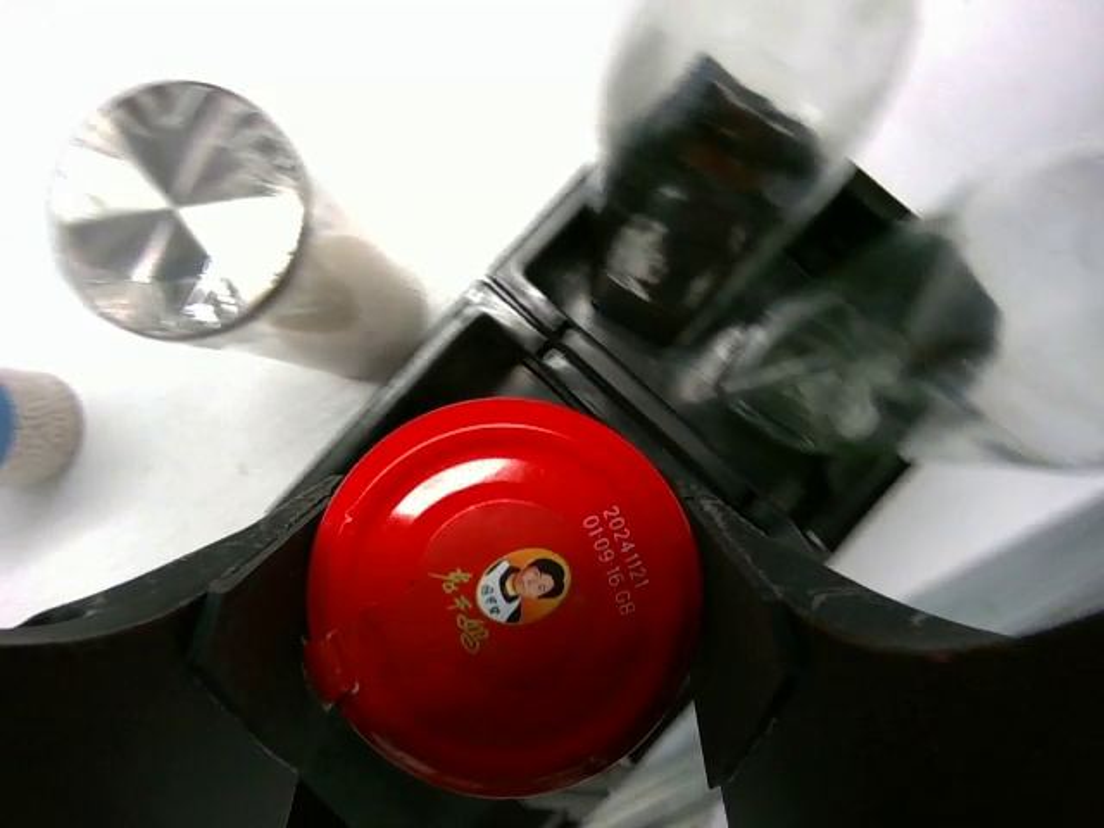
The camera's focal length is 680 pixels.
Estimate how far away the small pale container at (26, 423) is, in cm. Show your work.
Actual size ≈ 5.2 cm
Opposite edges: (41, 373), (41, 482)
Size in pixels = 482 − 373 = 109 px
Distance = focal length × actual size / size in pixels = 680 × 5.2 / 109 = 32.4 cm
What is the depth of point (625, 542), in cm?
10.7
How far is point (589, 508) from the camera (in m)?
0.11
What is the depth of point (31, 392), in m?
0.31
